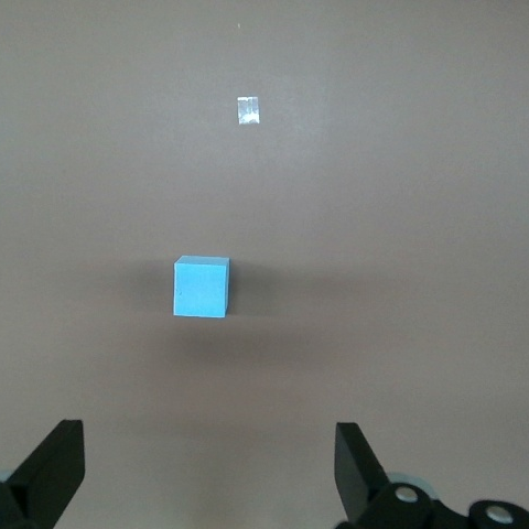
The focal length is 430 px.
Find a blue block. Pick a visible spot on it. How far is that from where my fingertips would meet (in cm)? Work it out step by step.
Where the fingertips would meet: pixel (211, 430), depth ≈ 16.4 cm
Blue block: pixel (202, 278), depth ≈ 48.4 cm
Ahead = object depth − fingertip depth = 48.4 − 16.4 = 32.0 cm
Right of the fingertips ≈ -3.0 cm
Down from the fingertips ≈ -5.2 cm
Straight-line distance = √(ahead² + right² + down²) = √(32.0² + (-3.0)² + (-5.2)²) = 32.6 cm
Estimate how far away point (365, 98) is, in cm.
48.9
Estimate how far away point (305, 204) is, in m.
0.518
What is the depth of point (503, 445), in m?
0.581
